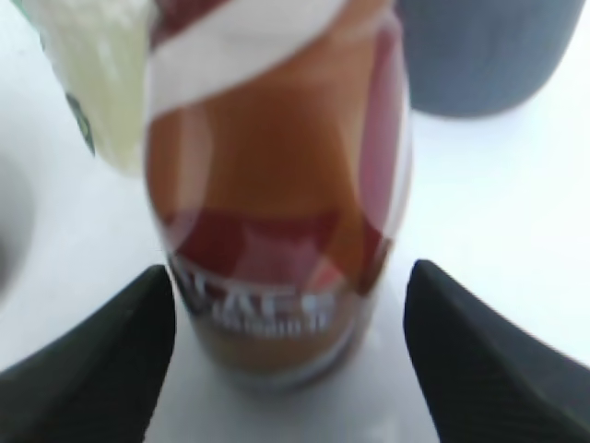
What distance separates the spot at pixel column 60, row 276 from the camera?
Somewhere near 15.8 cm.
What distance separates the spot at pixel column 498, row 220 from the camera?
Somewhere near 17.6 cm.
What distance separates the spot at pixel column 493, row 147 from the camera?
Somewhere near 20.2 cm.
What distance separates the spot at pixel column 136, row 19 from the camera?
Somewhere near 13.1 cm.
